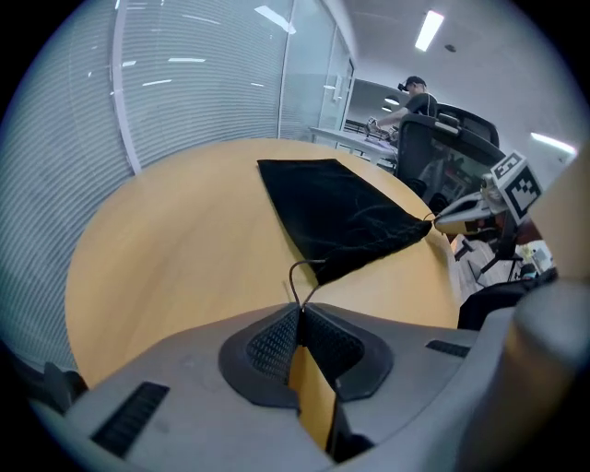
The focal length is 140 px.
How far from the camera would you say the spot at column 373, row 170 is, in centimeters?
44.9 cm
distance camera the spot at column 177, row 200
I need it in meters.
0.211 m
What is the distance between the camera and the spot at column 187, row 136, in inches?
19.1 in
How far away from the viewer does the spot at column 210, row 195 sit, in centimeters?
22.6 cm
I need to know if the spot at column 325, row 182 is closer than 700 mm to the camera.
Yep
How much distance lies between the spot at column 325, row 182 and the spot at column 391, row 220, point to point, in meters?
0.154 m
